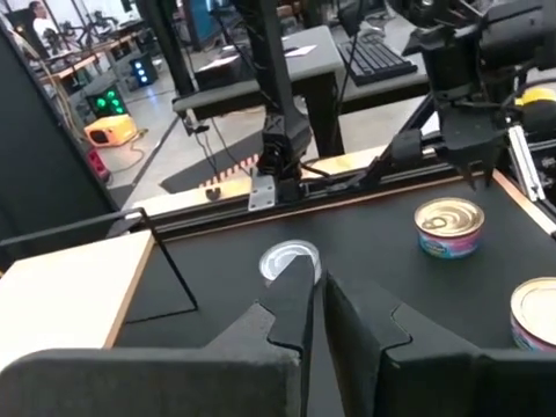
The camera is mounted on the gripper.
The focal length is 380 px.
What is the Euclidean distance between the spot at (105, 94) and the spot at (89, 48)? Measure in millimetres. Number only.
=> 573
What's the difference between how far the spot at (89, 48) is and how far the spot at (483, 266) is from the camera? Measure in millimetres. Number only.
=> 3875
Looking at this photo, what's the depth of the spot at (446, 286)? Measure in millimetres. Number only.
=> 482
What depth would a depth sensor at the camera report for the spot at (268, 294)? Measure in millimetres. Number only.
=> 79
